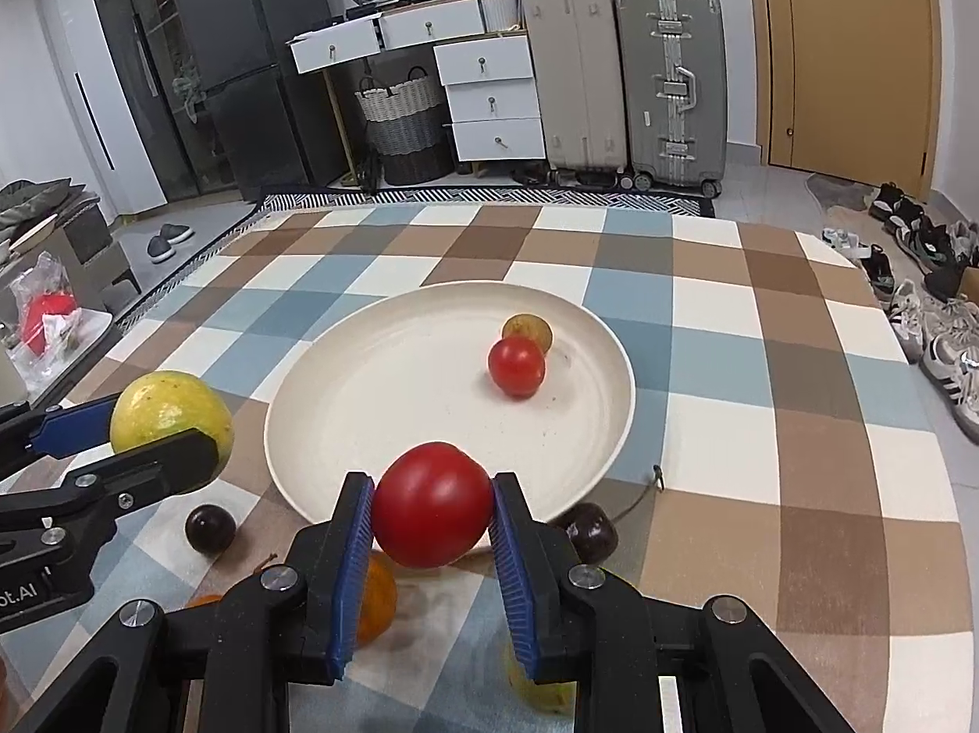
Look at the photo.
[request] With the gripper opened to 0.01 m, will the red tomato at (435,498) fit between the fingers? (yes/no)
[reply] No.
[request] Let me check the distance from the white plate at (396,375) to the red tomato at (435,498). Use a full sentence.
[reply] The straight-line distance between the white plate at (396,375) and the red tomato at (435,498) is 22.3 cm.
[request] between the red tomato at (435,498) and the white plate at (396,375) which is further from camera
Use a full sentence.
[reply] Of the red tomato at (435,498) and the white plate at (396,375), the one with the larger depth is the white plate.
